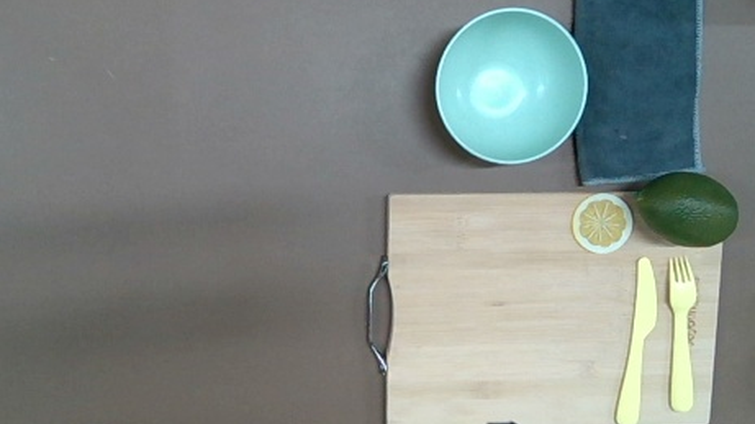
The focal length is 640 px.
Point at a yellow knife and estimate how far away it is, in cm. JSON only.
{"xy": [628, 410], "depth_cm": 62.9}
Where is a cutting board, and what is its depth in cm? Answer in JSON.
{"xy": [511, 316], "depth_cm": 61.5}
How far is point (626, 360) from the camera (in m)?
0.625
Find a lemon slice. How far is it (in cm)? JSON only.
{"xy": [603, 221], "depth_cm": 60.5}
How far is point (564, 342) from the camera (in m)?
0.620
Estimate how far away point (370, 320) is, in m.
0.614
